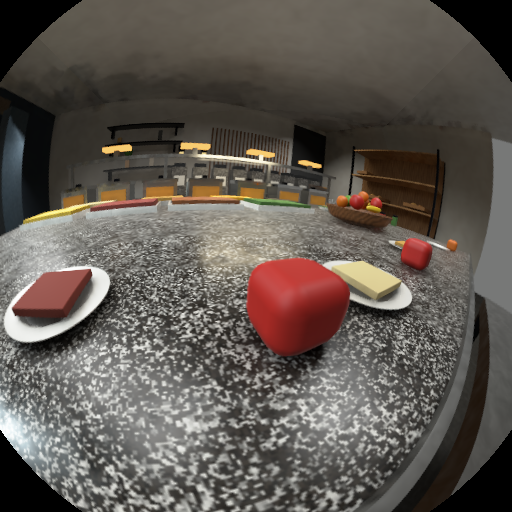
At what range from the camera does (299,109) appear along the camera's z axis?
3825 mm

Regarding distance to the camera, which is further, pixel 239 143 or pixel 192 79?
pixel 239 143

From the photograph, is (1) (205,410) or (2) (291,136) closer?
(1) (205,410)

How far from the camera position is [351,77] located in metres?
1.879

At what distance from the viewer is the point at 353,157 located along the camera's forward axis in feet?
12.181

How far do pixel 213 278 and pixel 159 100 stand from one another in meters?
5.307

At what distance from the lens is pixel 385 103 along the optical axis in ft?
7.495

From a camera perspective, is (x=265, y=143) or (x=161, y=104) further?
(x=265, y=143)

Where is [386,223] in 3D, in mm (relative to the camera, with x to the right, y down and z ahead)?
(1017, -253, 1192)

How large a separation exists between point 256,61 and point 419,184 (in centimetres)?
371.1

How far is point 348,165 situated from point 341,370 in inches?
240.23

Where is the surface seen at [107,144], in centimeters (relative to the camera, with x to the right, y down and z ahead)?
(-363.8, -273.1, 294.6)

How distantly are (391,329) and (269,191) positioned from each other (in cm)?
244.6

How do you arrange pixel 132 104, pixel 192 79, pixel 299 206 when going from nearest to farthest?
pixel 299 206 → pixel 192 79 → pixel 132 104

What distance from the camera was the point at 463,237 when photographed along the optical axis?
6.880 feet

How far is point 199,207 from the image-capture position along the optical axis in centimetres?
131.9

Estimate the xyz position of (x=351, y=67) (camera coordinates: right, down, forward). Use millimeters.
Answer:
(1546, -3051, 1599)

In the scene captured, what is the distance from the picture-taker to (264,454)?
90 mm

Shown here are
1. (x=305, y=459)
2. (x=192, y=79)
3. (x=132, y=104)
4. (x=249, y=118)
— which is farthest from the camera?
(x=249, y=118)

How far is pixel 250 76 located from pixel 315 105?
1868 mm

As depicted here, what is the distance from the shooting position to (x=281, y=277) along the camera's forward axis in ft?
0.630

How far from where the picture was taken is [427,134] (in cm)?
231.6

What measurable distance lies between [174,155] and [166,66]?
2.294m
